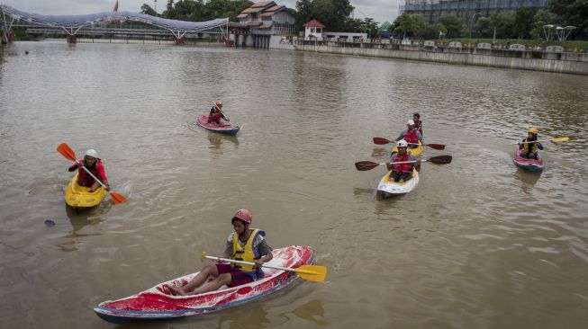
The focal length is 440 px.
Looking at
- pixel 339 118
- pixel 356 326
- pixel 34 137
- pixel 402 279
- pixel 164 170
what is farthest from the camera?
pixel 339 118

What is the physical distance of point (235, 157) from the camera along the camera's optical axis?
16062 millimetres

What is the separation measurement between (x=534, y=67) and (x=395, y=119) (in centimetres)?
4318

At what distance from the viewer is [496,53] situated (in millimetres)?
61906

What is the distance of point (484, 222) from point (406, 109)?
1684 centimetres

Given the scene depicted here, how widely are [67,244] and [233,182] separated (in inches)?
208

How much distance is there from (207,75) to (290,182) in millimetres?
31551

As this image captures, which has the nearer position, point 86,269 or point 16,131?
point 86,269

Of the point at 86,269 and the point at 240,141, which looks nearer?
the point at 86,269

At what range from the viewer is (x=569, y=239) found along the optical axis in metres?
10.5

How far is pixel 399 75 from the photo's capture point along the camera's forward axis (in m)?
48.1

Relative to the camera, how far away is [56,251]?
9047 millimetres

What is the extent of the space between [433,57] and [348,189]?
2516 inches

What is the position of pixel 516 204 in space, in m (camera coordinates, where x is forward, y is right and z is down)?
(12.68, 6.36, 1.15)

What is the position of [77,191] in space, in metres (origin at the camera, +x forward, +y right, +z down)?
(11.00, -5.36, 0.66)

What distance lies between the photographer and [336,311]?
7.66 metres

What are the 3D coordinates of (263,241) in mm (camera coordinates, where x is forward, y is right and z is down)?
(7543, -521, 1310)

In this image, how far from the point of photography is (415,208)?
12.1 metres

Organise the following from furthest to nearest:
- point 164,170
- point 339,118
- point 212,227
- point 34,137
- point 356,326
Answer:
point 339,118, point 34,137, point 164,170, point 212,227, point 356,326

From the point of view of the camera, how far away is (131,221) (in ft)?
34.5

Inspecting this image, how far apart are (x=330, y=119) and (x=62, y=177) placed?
45.5ft

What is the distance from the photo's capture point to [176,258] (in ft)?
29.6

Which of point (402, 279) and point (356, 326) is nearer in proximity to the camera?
point (356, 326)
